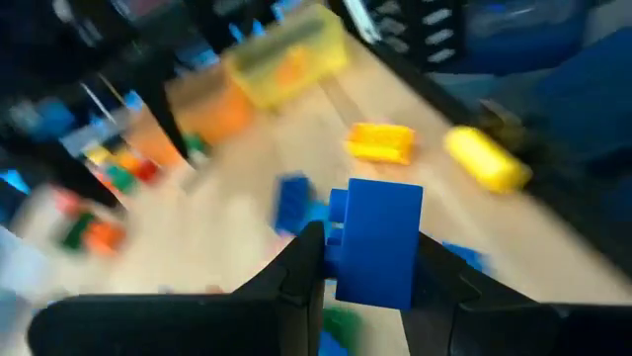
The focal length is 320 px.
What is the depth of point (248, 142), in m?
0.474
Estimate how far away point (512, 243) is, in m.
0.242
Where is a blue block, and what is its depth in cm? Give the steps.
Location: (376, 209)
Edge pixels: (367, 304), (377, 181)
Span in the image = √((377 − 367)² + (304 − 181)²) = 123 px
Actual span ≈ 3.1 cm
Depth = focal length × actual span / span in the image = 320 × 3.1 / 123 = 8.1 cm
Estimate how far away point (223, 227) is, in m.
0.377
